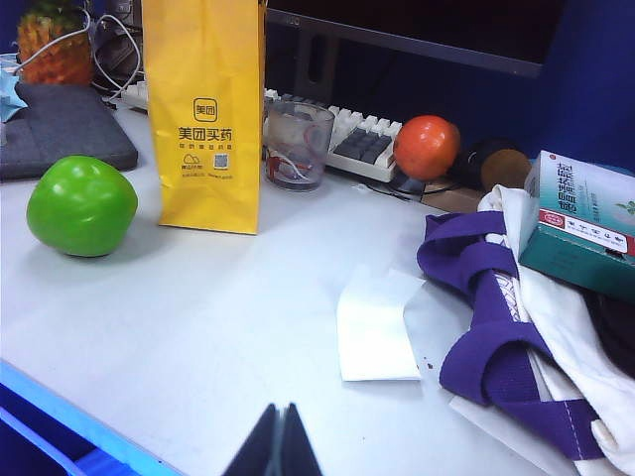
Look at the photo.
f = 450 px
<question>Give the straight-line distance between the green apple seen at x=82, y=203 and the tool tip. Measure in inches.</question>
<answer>12.2 in</answer>
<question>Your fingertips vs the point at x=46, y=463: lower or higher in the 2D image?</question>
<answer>higher</answer>
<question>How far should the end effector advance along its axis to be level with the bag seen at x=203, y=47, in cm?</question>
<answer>32.3 cm</answer>
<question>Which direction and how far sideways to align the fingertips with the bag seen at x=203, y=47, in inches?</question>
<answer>3.7 in left</answer>
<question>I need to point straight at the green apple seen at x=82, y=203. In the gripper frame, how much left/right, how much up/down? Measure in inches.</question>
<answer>7.1 in left / 3.0 in down</answer>
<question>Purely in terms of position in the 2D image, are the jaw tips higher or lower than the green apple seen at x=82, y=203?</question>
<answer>lower</answer>
